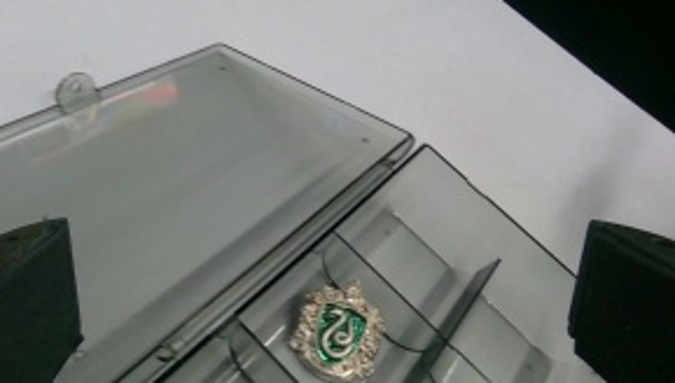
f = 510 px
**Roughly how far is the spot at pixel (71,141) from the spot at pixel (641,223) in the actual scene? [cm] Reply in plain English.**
The spot at pixel (641,223) lies at a distance from the spot at pixel (71,141) of about 36 centimetres.

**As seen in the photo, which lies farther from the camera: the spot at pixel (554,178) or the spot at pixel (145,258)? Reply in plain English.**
Of the spot at pixel (554,178) and the spot at pixel (145,258), the camera is farther from the spot at pixel (554,178).

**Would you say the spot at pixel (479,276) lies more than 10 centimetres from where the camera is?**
Yes

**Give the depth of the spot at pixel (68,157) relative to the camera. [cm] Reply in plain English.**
The distance between the lens and the spot at pixel (68,157) is 20 centimetres.

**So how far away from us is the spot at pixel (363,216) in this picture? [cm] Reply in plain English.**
The depth of the spot at pixel (363,216) is 25 centimetres.

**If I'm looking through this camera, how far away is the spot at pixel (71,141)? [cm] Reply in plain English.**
Seen from the camera, the spot at pixel (71,141) lies at a depth of 21 centimetres.

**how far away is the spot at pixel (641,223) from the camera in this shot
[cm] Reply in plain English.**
The spot at pixel (641,223) sits 37 centimetres from the camera.

